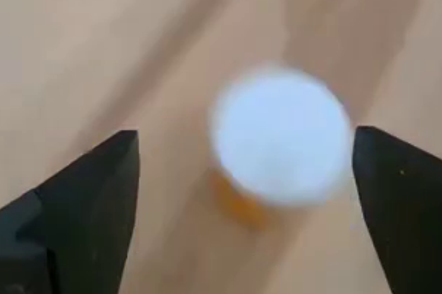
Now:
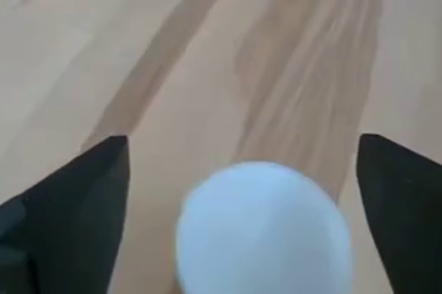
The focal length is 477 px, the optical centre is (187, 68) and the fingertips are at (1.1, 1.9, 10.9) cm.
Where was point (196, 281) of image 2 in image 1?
[225, 157]
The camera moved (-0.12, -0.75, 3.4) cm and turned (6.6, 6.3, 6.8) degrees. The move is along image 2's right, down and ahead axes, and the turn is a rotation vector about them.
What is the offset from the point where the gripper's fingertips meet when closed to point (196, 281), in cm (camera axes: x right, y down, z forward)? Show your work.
In image 1: (225, 157)
Lens distortion: small
With the camera's turn undone = (225, 157) rotated by (-6.6, -6.3, -6.8) degrees = (187, 213)
Disparity in y = 213 − 281 = -68 px
Pixels from centre = 213 − 68 = 145 px
Depth = (focal length × move down − pixels from centre × move ahead) / disparity = (477 × (-0.75) − 145 × 3.4) / (-68) = (-357.75 − 493) / (-68) = -850.75 / (-68) = 12.5 cm
Right of the camera = (x − centre x) × depth / focal length = (196 − 187) × 12.5 / 477 = 0.2 cm
Down from the camera = (y − centre y) × depth / focal length = (281 − 68) × 12.5 / 477 = 5.6 cm
Offset = (right, down, depth) − fingertips = (0.2, 5.6, 12.5) − (1.1, 1.9, 10.9) = (-0.9, 3.7, 1.6) cm
Would closing now pinch that exact spot? no
